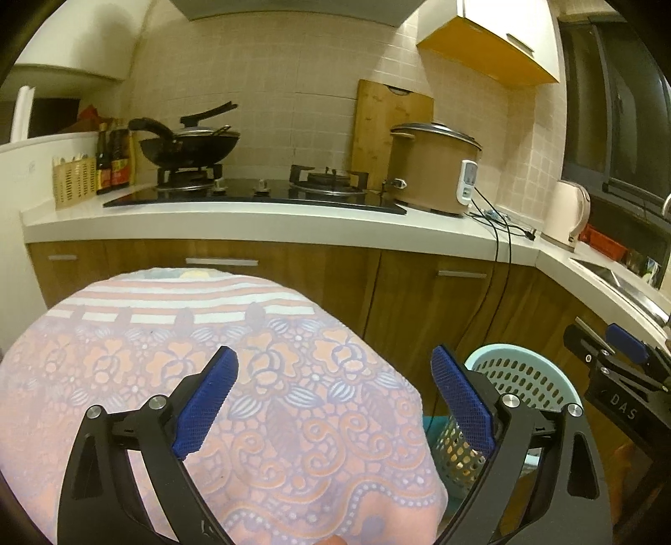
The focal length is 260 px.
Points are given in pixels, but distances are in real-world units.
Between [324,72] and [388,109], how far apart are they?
0.937 ft

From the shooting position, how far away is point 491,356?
40.8cm

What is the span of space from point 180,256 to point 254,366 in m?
0.299

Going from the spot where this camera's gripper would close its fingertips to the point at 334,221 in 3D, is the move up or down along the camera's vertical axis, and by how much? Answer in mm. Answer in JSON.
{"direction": "up", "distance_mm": 131}

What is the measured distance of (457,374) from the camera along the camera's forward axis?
0.083 metres

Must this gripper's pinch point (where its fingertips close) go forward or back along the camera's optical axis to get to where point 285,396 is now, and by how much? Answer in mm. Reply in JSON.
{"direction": "forward", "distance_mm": 98}

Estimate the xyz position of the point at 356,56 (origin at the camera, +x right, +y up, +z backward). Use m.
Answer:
(0.082, 0.858, -0.720)

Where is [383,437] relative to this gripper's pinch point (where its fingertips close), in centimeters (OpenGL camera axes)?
(4.4, -11.2, -7.2)

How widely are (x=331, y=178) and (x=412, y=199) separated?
22.3cm

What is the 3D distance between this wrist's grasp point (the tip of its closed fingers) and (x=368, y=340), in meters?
0.471

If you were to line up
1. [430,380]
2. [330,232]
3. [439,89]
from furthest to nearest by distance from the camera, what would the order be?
[439,89] > [430,380] > [330,232]

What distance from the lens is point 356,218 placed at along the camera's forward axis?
1.435ft

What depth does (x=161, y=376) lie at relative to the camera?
21.4 centimetres

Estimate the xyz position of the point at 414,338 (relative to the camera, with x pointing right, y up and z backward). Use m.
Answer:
(0.195, -0.147, -0.598)

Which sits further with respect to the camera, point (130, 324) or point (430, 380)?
point (430, 380)

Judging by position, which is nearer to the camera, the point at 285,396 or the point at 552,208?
the point at 285,396

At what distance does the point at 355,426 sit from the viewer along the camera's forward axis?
0.694 ft

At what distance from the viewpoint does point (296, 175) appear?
0.680 m

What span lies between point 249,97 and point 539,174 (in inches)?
49.47

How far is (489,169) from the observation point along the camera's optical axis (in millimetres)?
985

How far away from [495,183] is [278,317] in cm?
121.3

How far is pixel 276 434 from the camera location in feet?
0.628

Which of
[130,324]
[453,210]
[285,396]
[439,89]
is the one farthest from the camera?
[439,89]

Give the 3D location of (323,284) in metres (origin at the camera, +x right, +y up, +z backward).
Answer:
(-0.023, -0.011, -0.499)

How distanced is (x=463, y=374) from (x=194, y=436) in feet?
0.313

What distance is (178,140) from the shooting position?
0.463 metres

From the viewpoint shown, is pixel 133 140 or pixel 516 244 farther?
pixel 133 140
